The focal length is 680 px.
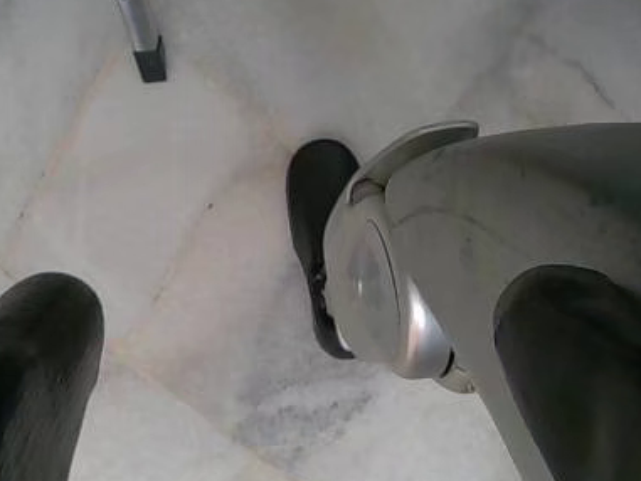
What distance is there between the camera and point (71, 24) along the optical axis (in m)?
0.581

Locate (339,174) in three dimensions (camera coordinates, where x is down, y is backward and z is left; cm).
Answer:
(-5.5, -57.9, -1.5)

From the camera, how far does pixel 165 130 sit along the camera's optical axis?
59.2 centimetres

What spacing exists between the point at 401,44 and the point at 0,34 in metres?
0.350

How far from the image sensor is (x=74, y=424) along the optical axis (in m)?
0.087

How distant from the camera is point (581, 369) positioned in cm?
8.1

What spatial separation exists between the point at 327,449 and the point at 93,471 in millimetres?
224

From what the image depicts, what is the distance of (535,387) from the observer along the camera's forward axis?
92 millimetres

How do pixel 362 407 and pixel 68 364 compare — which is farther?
pixel 362 407

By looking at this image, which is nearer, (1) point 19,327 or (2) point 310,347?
(1) point 19,327

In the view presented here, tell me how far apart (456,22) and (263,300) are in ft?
0.959

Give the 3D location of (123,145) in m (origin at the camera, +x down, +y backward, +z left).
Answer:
(-0.084, -0.591, 0.175)

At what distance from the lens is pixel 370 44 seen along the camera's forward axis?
0.597 metres

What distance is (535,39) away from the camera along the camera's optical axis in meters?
0.605

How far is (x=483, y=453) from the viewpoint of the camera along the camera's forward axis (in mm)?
628

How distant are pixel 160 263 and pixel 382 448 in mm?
267

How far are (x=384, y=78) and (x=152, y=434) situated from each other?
0.386 meters

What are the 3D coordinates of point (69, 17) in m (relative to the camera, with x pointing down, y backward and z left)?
(-0.194, -0.581, 0.219)

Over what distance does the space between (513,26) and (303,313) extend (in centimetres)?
30.7

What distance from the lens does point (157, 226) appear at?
0.598 metres
